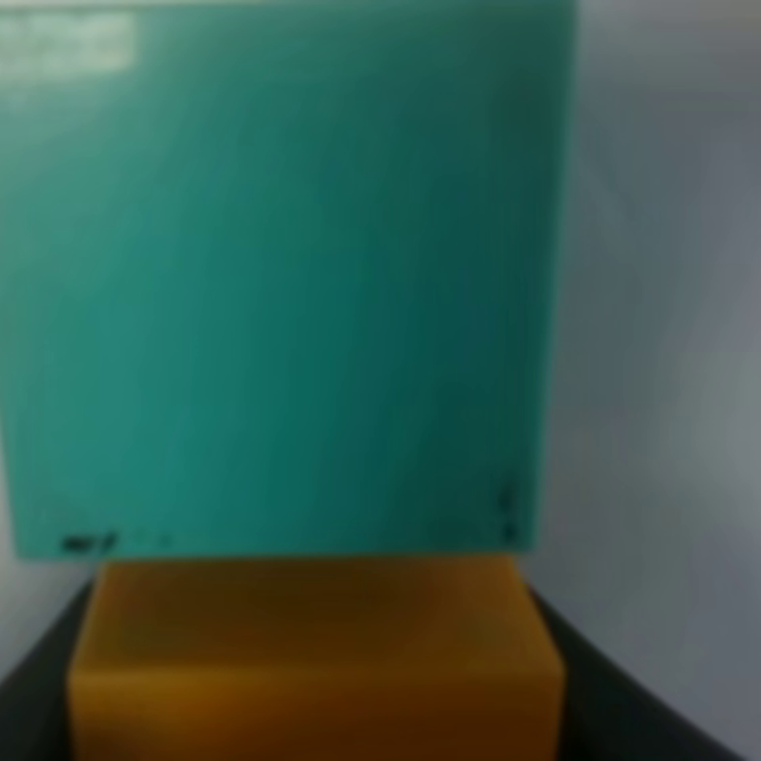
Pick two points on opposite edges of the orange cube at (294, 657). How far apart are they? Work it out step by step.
Actual span: about 4.8 cm
Edge pixels: (73, 657), (558, 657)
Apparent span = 558 - 73 = 485 px
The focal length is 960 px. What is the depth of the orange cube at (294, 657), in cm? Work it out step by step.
Distance from the camera = focal length * actual span / apparent span = 960 * 4.8 / 485 = 9.5 cm
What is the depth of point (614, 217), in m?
0.113
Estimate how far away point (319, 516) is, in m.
0.085
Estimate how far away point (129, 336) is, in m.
0.079
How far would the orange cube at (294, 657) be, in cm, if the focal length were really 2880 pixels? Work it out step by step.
Distance from the camera = focal length * actual span / apparent span = 2880 * 4.8 / 485 = 28.5 cm
